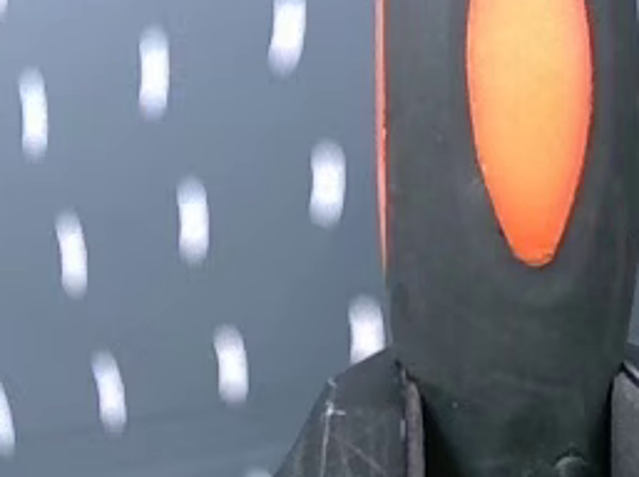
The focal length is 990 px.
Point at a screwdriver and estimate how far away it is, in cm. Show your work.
Location: (505, 252)
Opposite edges: (386, 283), (635, 283)
Size in pixels = 635 − 386 = 249 px
True size ≈ 2.1 cm
Depth = focal length × true size ÷ size in pixels = 990 × 2.1 ÷ 249 = 8.3 cm
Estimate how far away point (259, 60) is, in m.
0.150
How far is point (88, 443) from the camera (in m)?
0.168
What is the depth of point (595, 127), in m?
0.081
